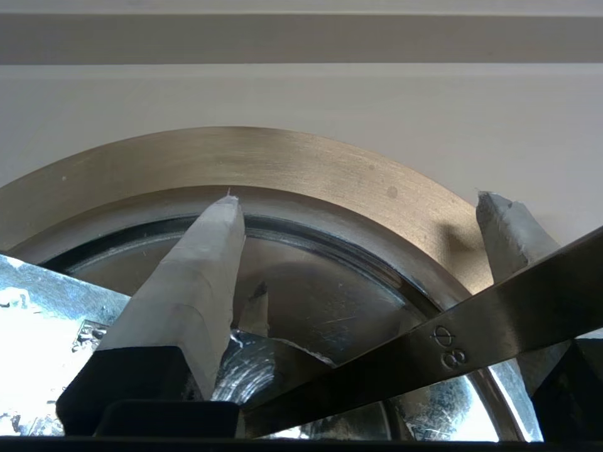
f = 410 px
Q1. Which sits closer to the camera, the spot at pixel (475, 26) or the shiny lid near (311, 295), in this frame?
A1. shiny lid near (311, 295)

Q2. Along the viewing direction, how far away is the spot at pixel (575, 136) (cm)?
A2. 18.8

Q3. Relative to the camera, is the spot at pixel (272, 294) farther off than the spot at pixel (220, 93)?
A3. No

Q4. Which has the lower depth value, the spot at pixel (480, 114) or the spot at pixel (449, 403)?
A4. spot at pixel (449, 403)

